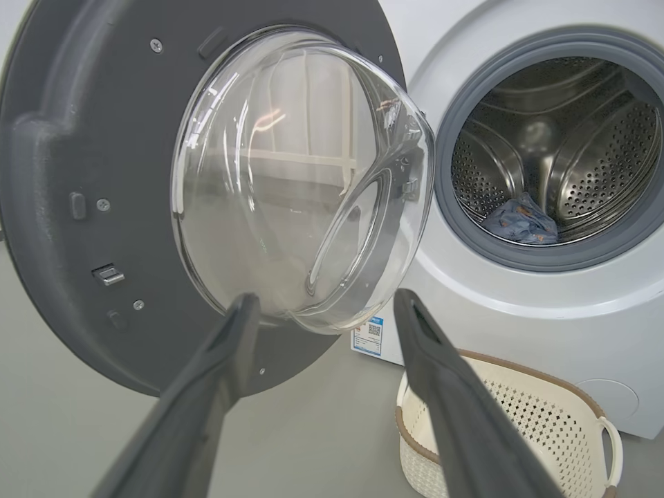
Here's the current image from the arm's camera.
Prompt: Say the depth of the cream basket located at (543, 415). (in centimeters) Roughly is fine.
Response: The depth is 54 cm.

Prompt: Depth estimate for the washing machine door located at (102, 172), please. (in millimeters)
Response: The camera is 187 mm from the washing machine door located at (102, 172).

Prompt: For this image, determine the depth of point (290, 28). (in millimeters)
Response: About 258 mm from the camera.

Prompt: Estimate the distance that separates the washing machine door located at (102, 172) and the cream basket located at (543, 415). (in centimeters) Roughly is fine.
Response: Approximately 67 cm.

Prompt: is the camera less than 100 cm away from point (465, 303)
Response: yes

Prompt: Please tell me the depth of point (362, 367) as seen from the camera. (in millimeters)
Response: 724 mm from the camera.

